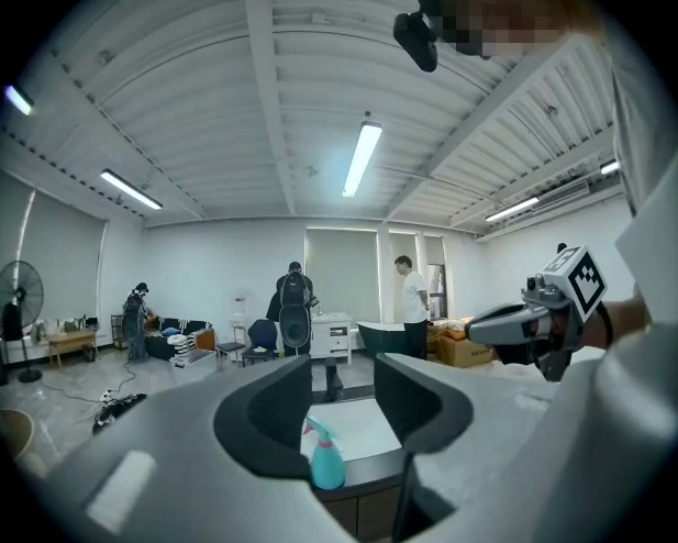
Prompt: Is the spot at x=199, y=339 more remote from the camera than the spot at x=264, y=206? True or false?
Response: false

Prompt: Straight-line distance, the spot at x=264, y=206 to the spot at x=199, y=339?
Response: 2.55 meters

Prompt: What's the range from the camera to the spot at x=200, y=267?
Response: 2.63 meters

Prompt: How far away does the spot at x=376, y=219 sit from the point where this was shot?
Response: 3.19 meters

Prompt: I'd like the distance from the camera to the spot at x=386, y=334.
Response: 2.42 meters

